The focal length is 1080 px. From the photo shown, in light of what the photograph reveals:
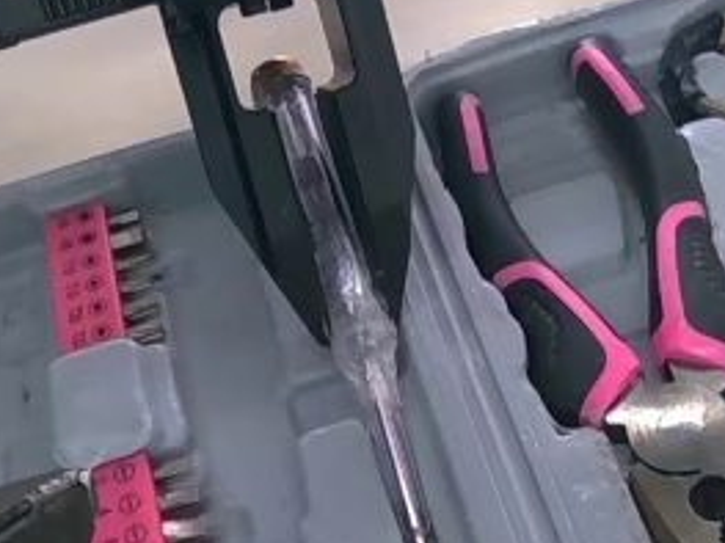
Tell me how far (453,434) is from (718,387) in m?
0.055

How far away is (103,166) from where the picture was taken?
0.284m

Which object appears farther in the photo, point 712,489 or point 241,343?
point 241,343

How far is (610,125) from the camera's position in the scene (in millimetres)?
275

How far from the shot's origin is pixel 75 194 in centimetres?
28.5

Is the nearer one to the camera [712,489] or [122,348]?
[712,489]

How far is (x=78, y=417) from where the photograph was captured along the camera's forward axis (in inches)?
9.57

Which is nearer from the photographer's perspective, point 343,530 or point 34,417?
point 343,530

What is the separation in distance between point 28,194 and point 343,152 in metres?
0.097

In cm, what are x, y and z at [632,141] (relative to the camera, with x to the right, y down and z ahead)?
(6.5, -3.0, 26.5)

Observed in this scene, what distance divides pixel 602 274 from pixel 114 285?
0.117 metres

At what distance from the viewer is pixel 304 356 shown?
25.0 centimetres

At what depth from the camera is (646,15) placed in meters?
0.292

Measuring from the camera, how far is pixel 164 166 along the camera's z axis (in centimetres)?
28.5

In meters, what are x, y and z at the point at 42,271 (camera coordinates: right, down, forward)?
(-0.083, 0.000, 0.286)

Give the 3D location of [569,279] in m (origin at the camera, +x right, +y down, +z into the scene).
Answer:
(0.048, 0.002, 0.254)

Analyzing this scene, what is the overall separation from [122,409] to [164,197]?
2.65 inches

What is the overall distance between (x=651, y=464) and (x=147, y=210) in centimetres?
14.6

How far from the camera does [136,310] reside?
26.5 cm

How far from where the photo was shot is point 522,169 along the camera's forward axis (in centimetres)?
27.8
